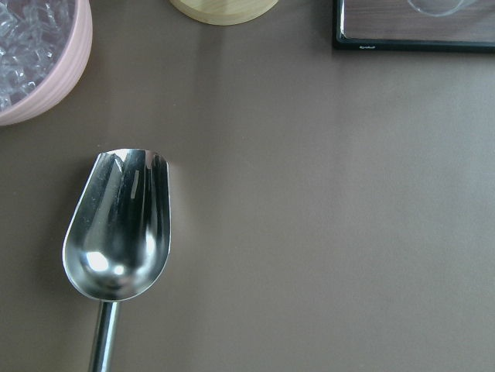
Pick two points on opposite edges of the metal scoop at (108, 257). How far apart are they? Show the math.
Real span ≈ 9.3 cm
Opposite edges: (64, 240), (158, 276)
Span in pixels = √((158 - 64)² + (276 - 240)²) = 101 px
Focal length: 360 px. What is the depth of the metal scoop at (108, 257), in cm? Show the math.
Depth = focal length · real span / span in pixels = 360 · 9.3 / 101 = 33.1 cm
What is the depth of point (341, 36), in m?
0.37
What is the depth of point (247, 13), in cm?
37.3
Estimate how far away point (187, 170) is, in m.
0.37
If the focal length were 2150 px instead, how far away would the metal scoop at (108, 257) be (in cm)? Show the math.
Depth = focal length · real span / span in pixels = 2150 · 9.3 / 101 = 198.0 cm
